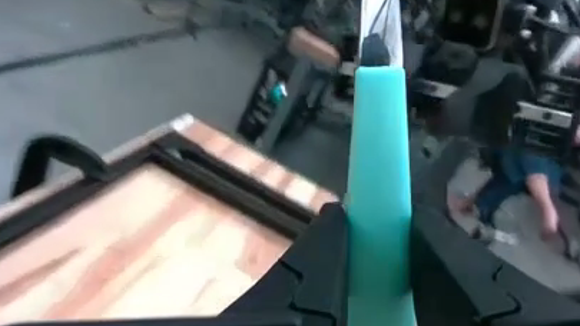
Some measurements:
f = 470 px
Point x=184, y=262 is at a depth of fifty-four centimetres.
The turquoise-handled spoon at x=381, y=156 is at a depth of ten centimetres.
Point x=205, y=110 is at a depth of two hundred ninety centimetres.
